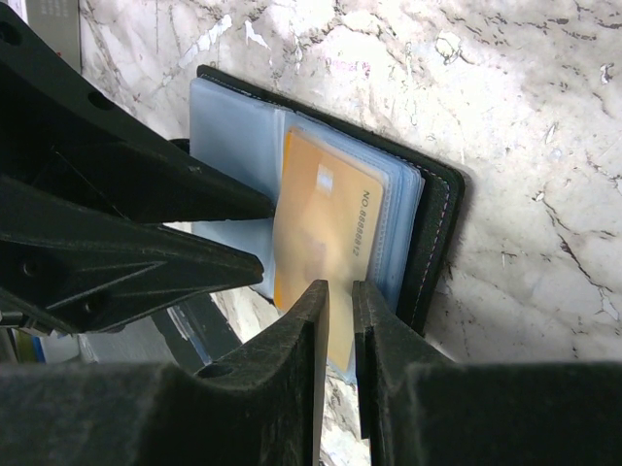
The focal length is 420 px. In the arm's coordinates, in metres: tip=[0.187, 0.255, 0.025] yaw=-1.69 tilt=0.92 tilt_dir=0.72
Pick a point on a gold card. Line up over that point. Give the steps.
Gold card: at (329, 204)
Where the gripper would land: (376, 273)
Gap right in the image ≈ -0.013 m
Gap up in the image ≈ 0.027 m
Image right, in the arm's axes = (cos(yaw), sin(yaw)) = (cos(-1.69), sin(-1.69)) = (-0.119, -0.993)
Image up, in the arm's axes = (-sin(yaw), cos(yaw)) = (0.993, -0.119)
Move = gap right × image right + gap up × image up = -0.013 × (-0.119, -0.993) + 0.027 × (0.993, -0.119) = (0.028, 0.010) m
Target = tip + move = (0.187, 0.255) + (0.028, 0.010) = (0.215, 0.265) m
Distance to move = √(0.028² + 0.010²) = 0.030 m
Already lined up (within 0.02 m)? 0.030 ≥ 0.02, so no
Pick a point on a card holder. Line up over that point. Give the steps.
Card holder: at (249, 135)
Where the gripper would land: (376, 273)
Gap right in the image ≈ -0.066 m
Gap up in the image ≈ 0.048 m
Image right, in the arm's axes = (cos(yaw), sin(yaw)) = (cos(-1.69), sin(-1.69)) = (-0.119, -0.993)
Image up, in the arm's axes = (-sin(yaw), cos(yaw)) = (0.993, -0.119)
Move = gap right × image right + gap up × image up = -0.066 × (-0.119, -0.993) + 0.048 × (0.993, -0.119) = (0.056, 0.060) m
Target = tip + move = (0.187, 0.255) + (0.056, 0.060) = (0.243, 0.315) m
Distance to move = √(0.056² + 0.060²) = 0.082 m
Already lined up (within 0.02 m)? 0.082 ≥ 0.02, so no
